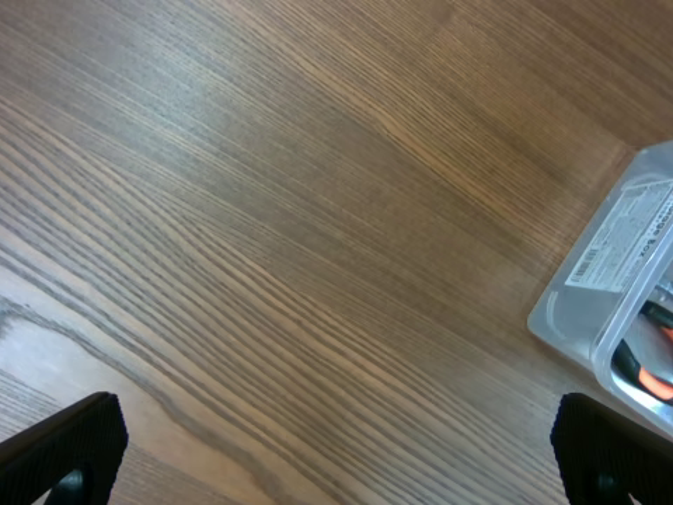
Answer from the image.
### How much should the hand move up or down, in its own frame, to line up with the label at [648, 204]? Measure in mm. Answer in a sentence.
You'd move 20 mm down.

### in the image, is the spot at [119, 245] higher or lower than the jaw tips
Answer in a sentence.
The spot at [119, 245] is higher in the image.

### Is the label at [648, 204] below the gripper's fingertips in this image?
No.

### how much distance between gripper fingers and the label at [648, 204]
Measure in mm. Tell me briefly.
Around 265 mm to the label at [648, 204].

